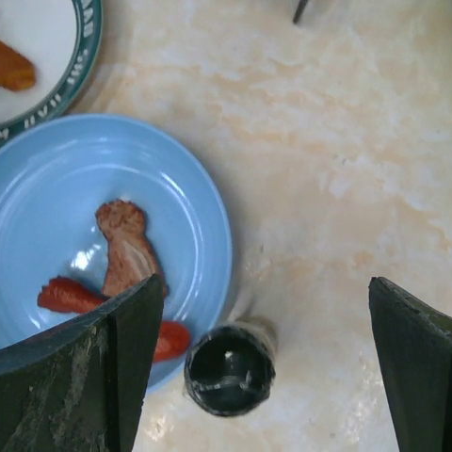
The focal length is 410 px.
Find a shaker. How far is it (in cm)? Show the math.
Position in the image: (231, 369)
Endpoints: (230, 320), (230, 416)
Span in the image = 416 − 320 = 96 px
Real span ≈ 4.2 cm
Depth = focal length × real span / span in the image = 410 × 4.2 / 96 = 17.9 cm
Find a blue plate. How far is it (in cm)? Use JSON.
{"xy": [18, 226], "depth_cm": 29.5}
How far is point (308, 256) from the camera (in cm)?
29.5
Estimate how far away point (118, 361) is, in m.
0.103
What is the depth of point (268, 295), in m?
0.293
